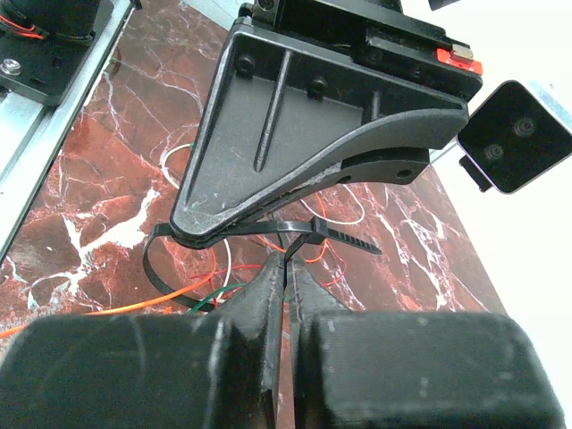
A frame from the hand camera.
Of the surface at [412, 151] and the surface at [525, 270], the one in front from the camera's view is the surface at [412, 151].
In the real scene, the surface at [548, 63] and the surface at [525, 270] are separated by 44.2cm, point to point.
Weighing the surface at [548, 63] against the surface at [93, 247] for camera distance, the nearer is the surface at [93, 247].
Along the camera's viewing axis, the surface at [435, 48] is 13.9cm out.
From where the picture was taken, the surface at [398, 118] is about 13.4cm away.
The segment joining the surface at [435, 48] and the surface at [93, 247] has a length of 23.1cm.
The segment joining the surface at [412, 151] and the surface at [285, 273] has a length of 8.6cm.
